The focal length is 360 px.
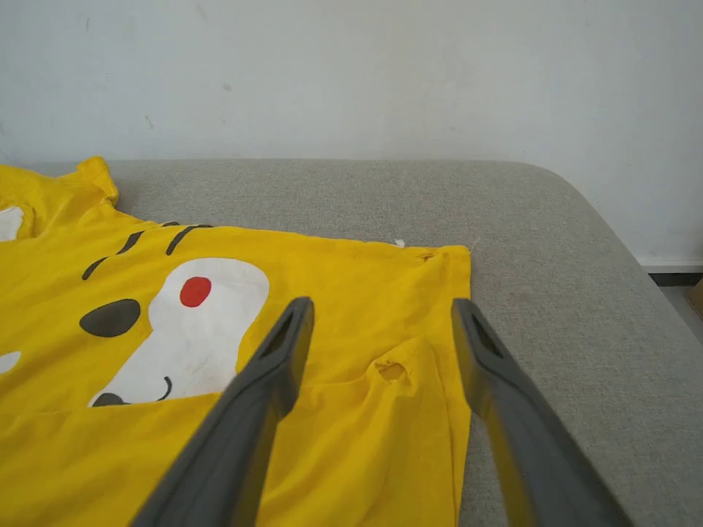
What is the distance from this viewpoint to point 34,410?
20.4 cm

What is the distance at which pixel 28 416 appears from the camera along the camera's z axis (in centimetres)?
20.0

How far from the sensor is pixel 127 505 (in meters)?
0.169

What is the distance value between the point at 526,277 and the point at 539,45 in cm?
34.8

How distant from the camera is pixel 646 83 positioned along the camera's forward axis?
45.5 centimetres

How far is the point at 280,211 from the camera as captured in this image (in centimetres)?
33.9

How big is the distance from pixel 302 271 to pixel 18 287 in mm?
199

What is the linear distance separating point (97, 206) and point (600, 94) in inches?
24.32

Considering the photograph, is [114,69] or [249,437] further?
[114,69]

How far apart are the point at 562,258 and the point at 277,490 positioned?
0.913 feet

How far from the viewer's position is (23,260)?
286 millimetres

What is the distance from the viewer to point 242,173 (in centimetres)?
40.2

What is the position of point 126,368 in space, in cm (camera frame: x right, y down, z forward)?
(-13.2, 6.2, 22.2)

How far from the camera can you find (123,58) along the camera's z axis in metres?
0.485

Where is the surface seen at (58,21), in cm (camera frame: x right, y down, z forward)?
(-36.4, -30.1, 45.5)

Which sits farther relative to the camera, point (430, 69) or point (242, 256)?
point (430, 69)

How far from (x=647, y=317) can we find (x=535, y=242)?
10.5cm

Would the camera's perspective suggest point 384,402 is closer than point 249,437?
No

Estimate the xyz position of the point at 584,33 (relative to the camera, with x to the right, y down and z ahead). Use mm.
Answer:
(295, -294, 422)

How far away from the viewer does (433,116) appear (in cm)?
51.4

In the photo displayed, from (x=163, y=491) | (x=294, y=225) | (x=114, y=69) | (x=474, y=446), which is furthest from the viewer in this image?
(x=114, y=69)

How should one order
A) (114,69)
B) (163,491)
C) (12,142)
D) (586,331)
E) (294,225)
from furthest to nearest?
(12,142), (114,69), (294,225), (586,331), (163,491)

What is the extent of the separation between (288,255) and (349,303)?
67mm
